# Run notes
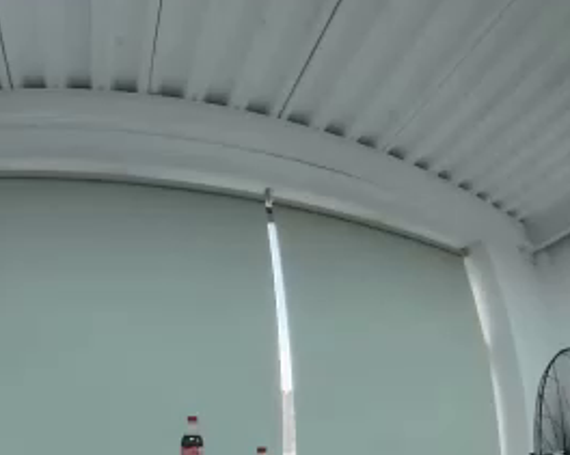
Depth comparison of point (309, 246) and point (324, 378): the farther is point (309, 246).
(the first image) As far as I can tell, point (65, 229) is 1.30 meters from the camera.
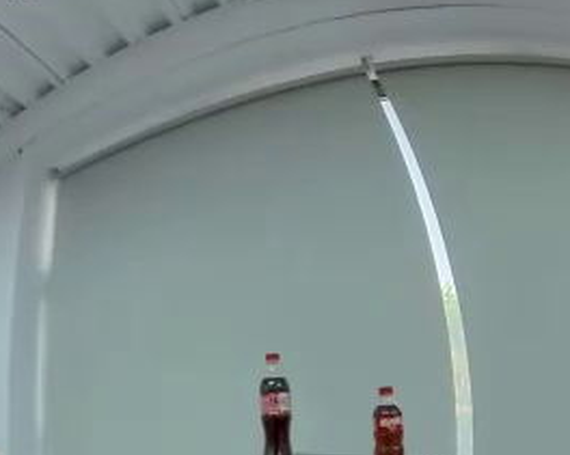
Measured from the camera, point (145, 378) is 1.06 meters away.
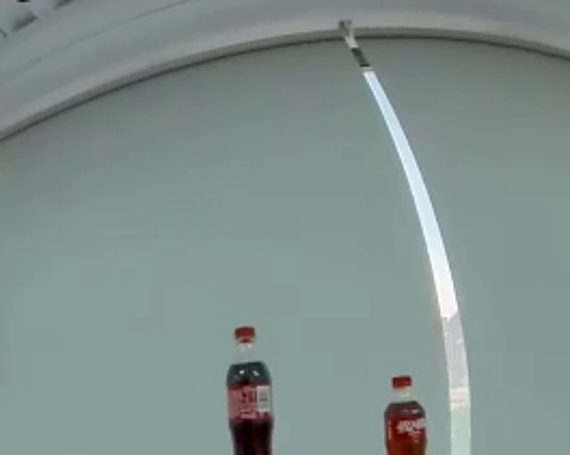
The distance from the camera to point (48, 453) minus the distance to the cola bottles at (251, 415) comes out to 0.30 meters.
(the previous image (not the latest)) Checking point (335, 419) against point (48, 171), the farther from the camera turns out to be point (48, 171).
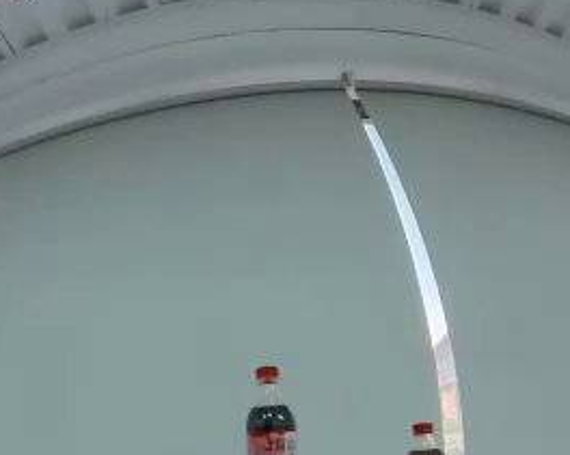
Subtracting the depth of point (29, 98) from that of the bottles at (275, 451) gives -0.89 meters.
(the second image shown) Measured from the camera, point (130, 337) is 1.15 meters away.
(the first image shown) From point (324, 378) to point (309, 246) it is 0.72 meters.
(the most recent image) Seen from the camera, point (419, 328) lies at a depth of 0.93 meters.
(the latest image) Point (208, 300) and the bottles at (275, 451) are 0.63 meters apart.
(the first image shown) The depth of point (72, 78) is 1.45 meters.
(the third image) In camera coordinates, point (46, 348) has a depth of 0.82 meters.
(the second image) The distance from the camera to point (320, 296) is 1.14 meters.
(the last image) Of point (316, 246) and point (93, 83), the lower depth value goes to point (316, 246).
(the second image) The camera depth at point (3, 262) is 1.20 meters.
